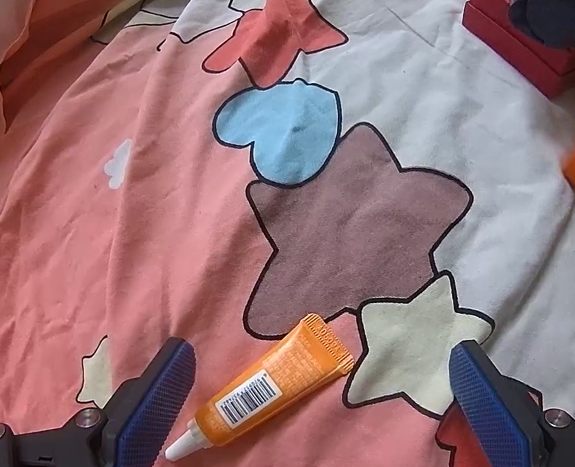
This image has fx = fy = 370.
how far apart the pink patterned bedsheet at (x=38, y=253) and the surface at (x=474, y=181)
20.3 cm.
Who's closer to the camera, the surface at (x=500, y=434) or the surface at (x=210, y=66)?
The surface at (x=500, y=434).
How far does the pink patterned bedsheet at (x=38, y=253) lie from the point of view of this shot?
15.2 cm.
